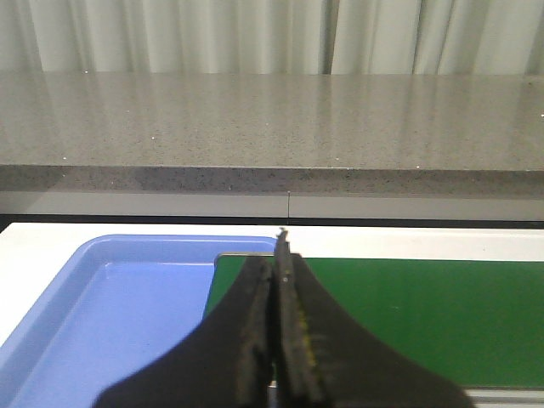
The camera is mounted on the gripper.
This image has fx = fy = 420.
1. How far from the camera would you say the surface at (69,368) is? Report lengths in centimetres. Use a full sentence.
The surface at (69,368) has a depth from the camera of 39.1 centimetres.
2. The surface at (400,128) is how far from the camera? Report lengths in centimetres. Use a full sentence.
The estimated depth of the surface at (400,128) from the camera is 72.7 centimetres.
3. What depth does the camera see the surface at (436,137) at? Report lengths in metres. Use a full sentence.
The camera is separated from the surface at (436,137) by 0.684 metres.
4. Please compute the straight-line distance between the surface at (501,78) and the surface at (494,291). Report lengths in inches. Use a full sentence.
The distance separating the surface at (501,78) and the surface at (494,291) is roughly 33.8 inches.
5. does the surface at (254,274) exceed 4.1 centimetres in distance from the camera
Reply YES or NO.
YES
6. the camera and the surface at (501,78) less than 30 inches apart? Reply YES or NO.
NO
